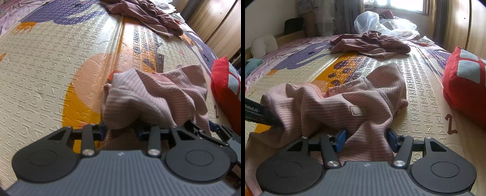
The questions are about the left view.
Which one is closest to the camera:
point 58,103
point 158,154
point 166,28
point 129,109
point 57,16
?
point 158,154

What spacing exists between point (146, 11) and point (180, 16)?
904 millimetres

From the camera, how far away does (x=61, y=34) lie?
230 millimetres

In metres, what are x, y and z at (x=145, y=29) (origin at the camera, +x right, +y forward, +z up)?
(0.094, 0.371, 0.240)

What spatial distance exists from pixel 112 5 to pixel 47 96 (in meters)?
0.449

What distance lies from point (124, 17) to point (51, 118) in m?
0.446

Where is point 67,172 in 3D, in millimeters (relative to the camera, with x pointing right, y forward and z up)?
(-26, 40, -39)

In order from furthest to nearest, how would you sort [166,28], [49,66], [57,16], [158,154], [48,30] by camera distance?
[166,28]
[57,16]
[48,30]
[49,66]
[158,154]

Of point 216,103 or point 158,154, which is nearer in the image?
point 158,154

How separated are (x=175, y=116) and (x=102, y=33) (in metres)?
0.270

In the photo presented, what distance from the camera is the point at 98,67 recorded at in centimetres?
21.3

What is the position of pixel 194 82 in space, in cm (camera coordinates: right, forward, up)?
(18.6, 23.8, 2.6)

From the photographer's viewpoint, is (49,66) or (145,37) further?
(145,37)

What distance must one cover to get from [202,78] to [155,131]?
0.247 metres

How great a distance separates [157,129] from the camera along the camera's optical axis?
87 mm

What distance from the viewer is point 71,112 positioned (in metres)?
0.154

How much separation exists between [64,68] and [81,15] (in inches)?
9.99

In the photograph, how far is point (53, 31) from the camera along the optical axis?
0.745ft

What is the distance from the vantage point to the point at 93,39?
0.251 metres

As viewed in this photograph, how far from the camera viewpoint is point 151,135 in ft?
0.259

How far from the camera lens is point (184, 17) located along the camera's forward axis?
1356 millimetres

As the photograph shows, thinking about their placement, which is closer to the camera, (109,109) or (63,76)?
(109,109)

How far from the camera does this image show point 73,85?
17.6 centimetres
